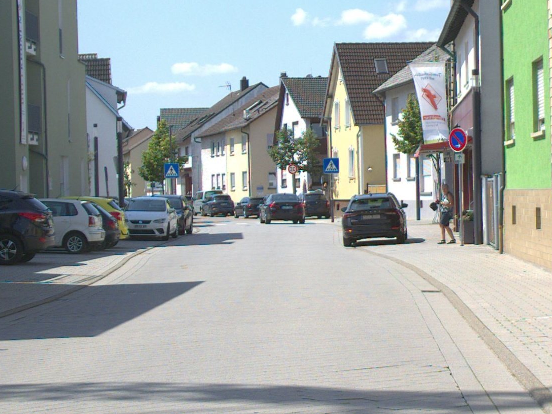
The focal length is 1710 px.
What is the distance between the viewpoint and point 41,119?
182 feet

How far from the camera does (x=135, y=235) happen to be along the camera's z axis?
166ft

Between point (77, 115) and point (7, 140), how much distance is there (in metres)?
8.48

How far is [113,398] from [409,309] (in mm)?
10143

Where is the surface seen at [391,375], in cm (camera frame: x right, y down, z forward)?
(95, 138, 1407)

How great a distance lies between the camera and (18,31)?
54.1 metres

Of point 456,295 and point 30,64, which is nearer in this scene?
point 456,295

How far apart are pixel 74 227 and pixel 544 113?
17.0 meters

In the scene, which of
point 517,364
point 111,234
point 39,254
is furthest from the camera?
point 111,234

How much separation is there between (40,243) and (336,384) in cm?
2518

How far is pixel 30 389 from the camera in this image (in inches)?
519

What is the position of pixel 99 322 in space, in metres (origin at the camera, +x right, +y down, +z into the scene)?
(-2.11, 1.37, 20.62)

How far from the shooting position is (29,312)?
2332 cm

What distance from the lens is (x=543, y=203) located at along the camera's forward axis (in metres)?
32.5

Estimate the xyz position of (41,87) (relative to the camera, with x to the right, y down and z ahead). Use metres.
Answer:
(-7.57, -3.84, 55.68)

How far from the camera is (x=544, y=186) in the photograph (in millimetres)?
32701

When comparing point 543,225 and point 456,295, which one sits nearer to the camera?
point 456,295

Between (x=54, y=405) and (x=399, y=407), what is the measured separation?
94.7 inches

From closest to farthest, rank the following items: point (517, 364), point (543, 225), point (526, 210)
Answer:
point (517, 364), point (543, 225), point (526, 210)

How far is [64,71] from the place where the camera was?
60.0 meters

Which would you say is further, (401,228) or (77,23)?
(77,23)

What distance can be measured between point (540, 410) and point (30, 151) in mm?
43775

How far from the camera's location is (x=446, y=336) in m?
17.7
